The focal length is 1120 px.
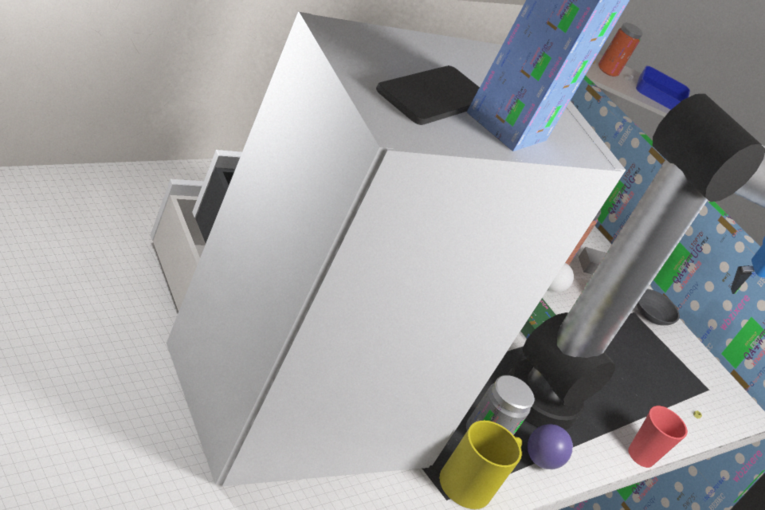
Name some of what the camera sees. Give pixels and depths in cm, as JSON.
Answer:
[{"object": "jar", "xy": [504, 404], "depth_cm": 161.2}, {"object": "cup", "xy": [657, 436], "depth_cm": 173.7}]

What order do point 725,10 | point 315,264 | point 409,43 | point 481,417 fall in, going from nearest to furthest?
point 315,264 < point 409,43 < point 481,417 < point 725,10

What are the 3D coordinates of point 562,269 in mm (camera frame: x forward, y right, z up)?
(2027, 325, -27)

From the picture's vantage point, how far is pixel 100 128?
5.804 feet

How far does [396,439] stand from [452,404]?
8.9 cm

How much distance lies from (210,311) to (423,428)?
32.6cm

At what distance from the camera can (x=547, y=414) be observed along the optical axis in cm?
173.3

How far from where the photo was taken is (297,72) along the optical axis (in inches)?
49.69

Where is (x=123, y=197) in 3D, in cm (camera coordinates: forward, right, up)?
(177.8, -41.0, 9.1)

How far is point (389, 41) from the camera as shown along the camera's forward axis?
1300mm

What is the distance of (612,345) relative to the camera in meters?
2.004

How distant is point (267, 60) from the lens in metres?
1.858

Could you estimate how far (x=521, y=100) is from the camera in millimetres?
1192

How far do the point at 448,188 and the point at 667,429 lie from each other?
2.609ft

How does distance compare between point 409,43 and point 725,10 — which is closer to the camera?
point 409,43

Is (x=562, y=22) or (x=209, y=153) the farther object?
(x=209, y=153)

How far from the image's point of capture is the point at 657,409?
1777 millimetres

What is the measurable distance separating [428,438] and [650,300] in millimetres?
780
